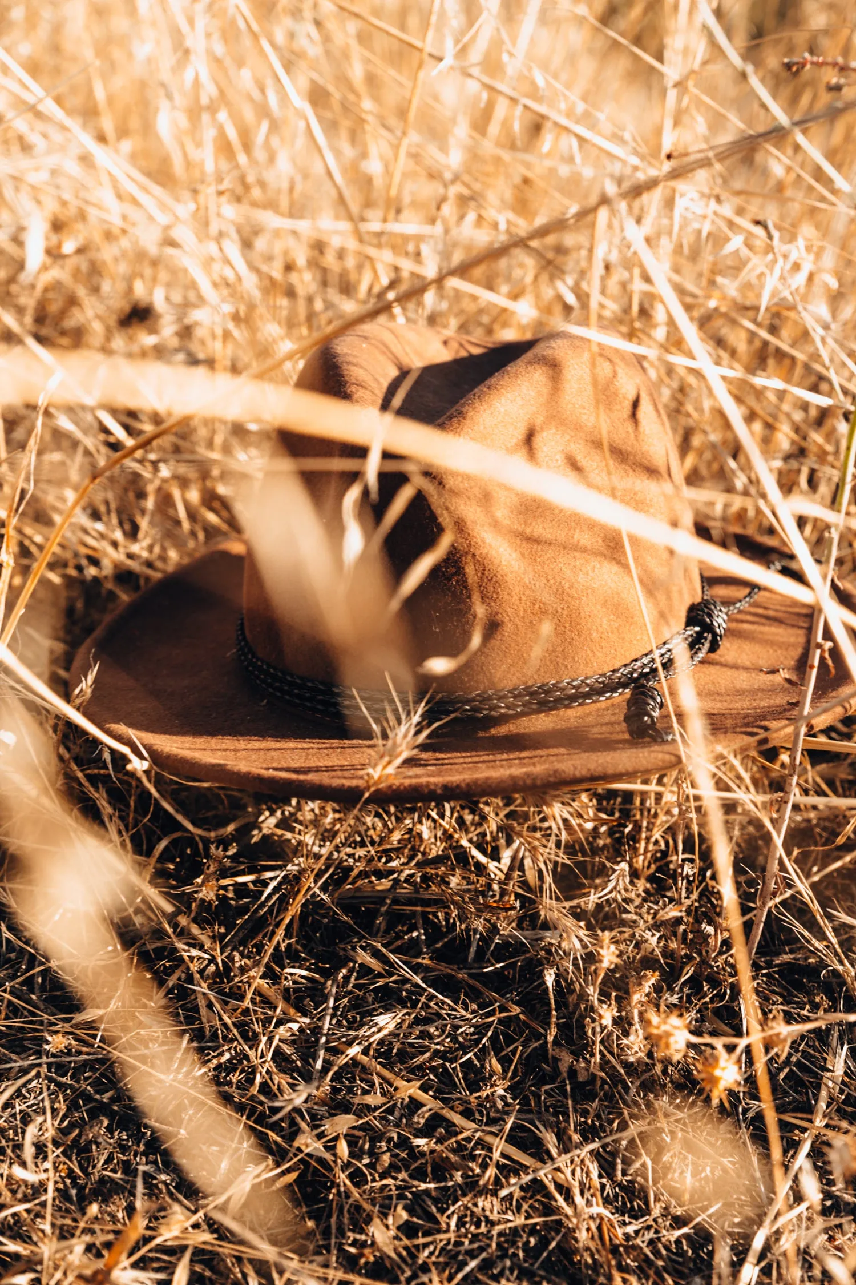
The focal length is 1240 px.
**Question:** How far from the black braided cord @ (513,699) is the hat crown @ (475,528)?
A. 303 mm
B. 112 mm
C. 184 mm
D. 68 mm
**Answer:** D. 68 mm

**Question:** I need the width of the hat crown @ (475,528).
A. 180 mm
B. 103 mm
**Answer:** A. 180 mm

